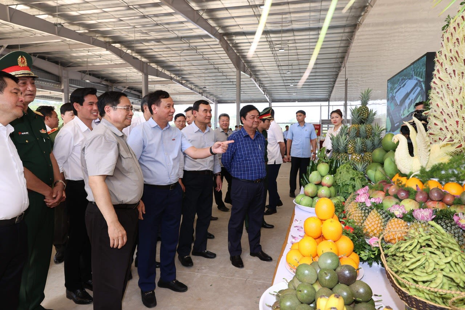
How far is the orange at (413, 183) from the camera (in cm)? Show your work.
Endpoints: (406, 180), (423, 186)
True size ≈ 10.6 cm
Size in pixels = √((423 − 406)² + (186 − 180)²) = 18 px
Focal length ≈ 310 px
Depth = focal length × true size ÷ size in pixels = 310 × 10.6 ÷ 18 = 182.6 cm
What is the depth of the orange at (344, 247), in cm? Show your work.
Endpoints: (344, 235), (344, 256)
True size ≈ 10.4 cm
Size in pixels = 256 − 235 = 21 px
Depth = focal length × true size ÷ size in pixels = 310 × 10.4 ÷ 21 = 153.5 cm
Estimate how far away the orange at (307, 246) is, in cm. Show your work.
Endpoints: (307, 236), (307, 256)
True size ≈ 10.1 cm
Size in pixels = 256 − 236 = 20 px
Depth = focal length × true size ÷ size in pixels = 310 × 10.1 ÷ 20 = 156.6 cm
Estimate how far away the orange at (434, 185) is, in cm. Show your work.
Endpoints: (423, 185), (441, 184)
True size ≈ 10.3 cm
Size in pixels = √((441 − 423)² + (185 − 184)²) = 18 px
Depth = focal length × true size ÷ size in pixels = 310 × 10.3 ÷ 18 = 177.4 cm
